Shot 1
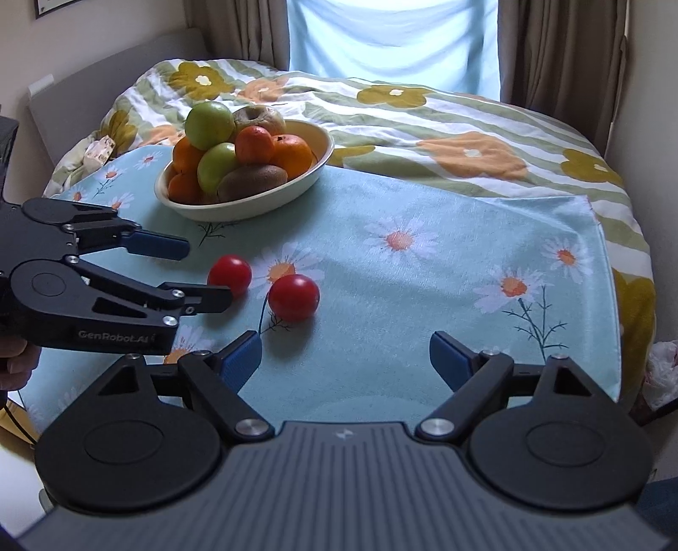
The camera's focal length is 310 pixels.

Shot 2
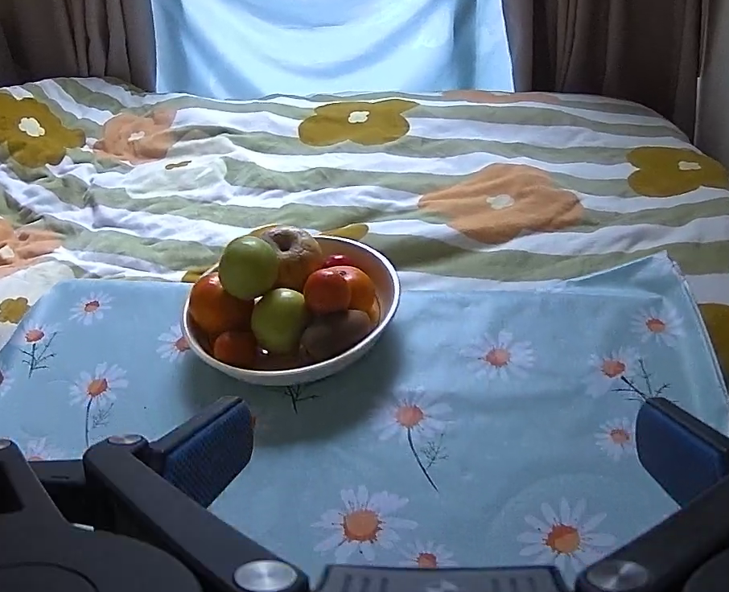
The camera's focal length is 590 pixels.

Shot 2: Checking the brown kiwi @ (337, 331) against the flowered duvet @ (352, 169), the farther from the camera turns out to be the flowered duvet.
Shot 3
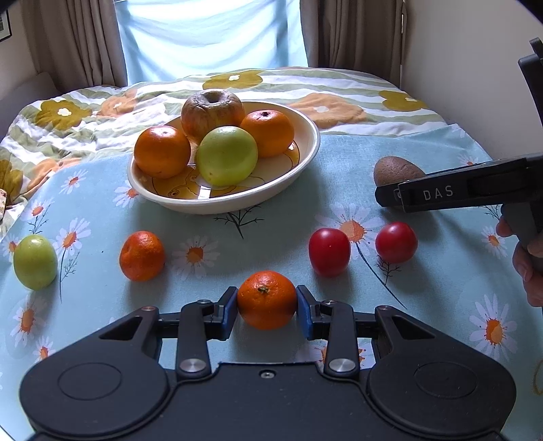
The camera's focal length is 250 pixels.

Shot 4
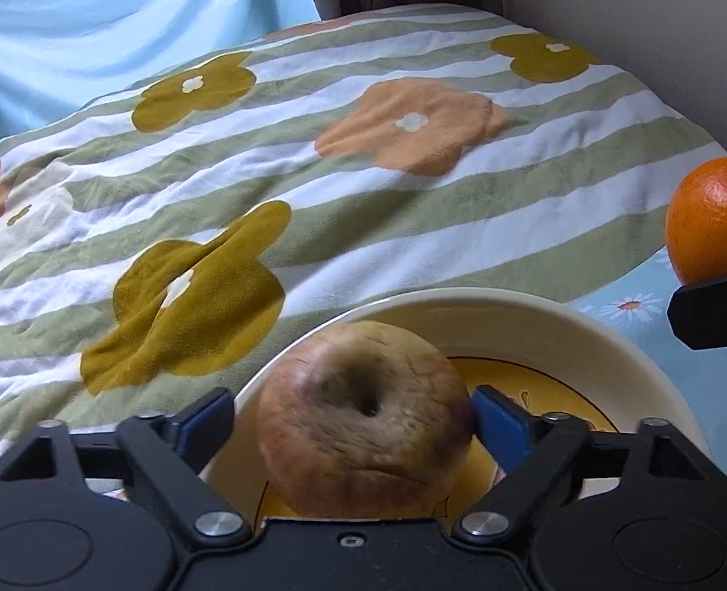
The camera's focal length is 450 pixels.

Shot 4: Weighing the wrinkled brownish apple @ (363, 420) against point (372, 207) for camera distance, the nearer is the wrinkled brownish apple @ (363, 420).
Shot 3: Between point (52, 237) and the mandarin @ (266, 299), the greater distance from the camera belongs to point (52, 237).
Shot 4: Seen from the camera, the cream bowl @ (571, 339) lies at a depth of seventeen centimetres.
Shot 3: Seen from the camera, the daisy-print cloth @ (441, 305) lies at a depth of fifteen centimetres.
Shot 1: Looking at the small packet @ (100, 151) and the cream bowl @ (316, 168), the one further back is the small packet.
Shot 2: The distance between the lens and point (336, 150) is one hundred twenty-five centimetres.
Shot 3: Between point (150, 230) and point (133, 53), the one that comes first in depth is point (150, 230).
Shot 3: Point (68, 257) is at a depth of twenty centimetres.
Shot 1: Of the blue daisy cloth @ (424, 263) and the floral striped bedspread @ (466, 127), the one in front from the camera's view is the blue daisy cloth.
